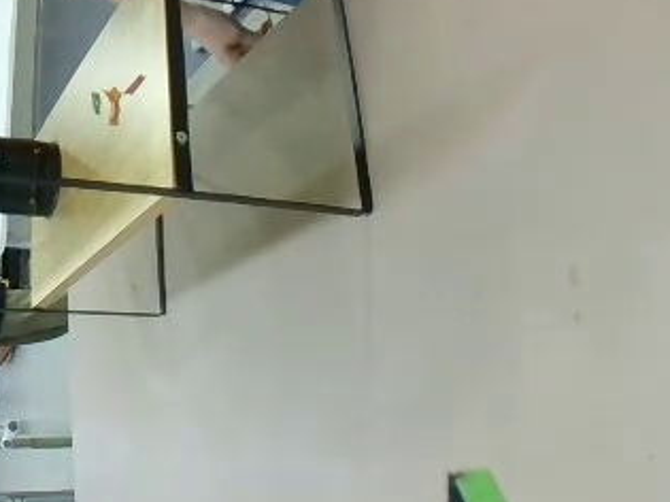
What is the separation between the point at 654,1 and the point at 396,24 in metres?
0.227

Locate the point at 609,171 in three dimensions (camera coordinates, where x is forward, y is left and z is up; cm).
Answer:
(40.2, -15.2, 4.4)

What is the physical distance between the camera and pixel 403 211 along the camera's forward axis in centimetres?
54.8

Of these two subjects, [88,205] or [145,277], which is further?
[145,277]

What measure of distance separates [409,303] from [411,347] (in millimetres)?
31

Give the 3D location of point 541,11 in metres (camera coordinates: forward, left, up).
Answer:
(0.445, -0.130, 0.146)

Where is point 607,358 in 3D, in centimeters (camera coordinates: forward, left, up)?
(39.5, -14.9, -5.7)

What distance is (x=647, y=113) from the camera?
383 millimetres

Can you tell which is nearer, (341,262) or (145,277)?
(341,262)

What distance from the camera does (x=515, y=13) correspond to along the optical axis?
0.462 meters

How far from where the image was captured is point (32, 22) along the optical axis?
1.920 m

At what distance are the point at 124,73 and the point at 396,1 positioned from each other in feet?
0.717

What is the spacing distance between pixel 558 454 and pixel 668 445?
75 mm

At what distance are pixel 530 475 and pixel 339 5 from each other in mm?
403

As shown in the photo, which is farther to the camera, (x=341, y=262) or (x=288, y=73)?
(x=288, y=73)

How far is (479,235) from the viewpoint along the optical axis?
1.586ft

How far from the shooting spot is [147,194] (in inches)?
19.41

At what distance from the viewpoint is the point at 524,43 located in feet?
1.500

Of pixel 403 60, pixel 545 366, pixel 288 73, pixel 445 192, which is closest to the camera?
pixel 545 366

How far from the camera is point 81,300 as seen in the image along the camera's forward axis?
45.34 inches

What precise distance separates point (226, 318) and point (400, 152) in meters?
0.293

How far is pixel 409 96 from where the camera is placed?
54.4 cm

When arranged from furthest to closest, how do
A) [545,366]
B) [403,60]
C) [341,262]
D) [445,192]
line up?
[341,262], [403,60], [445,192], [545,366]
